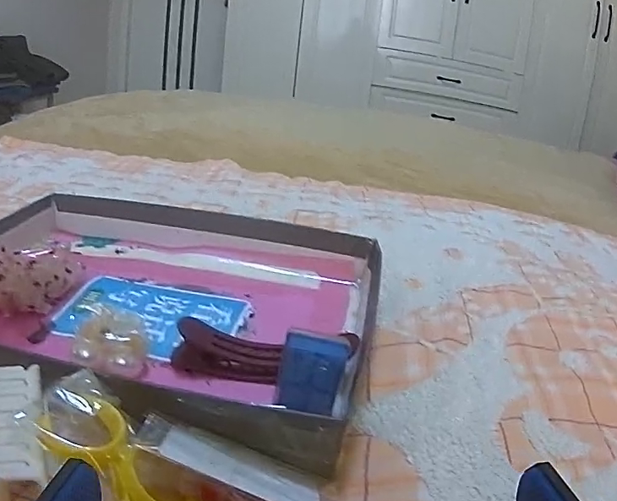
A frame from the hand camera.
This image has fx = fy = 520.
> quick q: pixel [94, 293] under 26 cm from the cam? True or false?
False
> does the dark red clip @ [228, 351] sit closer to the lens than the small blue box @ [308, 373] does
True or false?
False
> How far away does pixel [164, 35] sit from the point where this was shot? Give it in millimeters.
The camera is 3156 mm from pixel [164, 35].
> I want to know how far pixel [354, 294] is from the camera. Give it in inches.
That's 15.7 in.
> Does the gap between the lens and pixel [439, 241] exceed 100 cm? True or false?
False
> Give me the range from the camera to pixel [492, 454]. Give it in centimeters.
It's about 23.7 cm away.
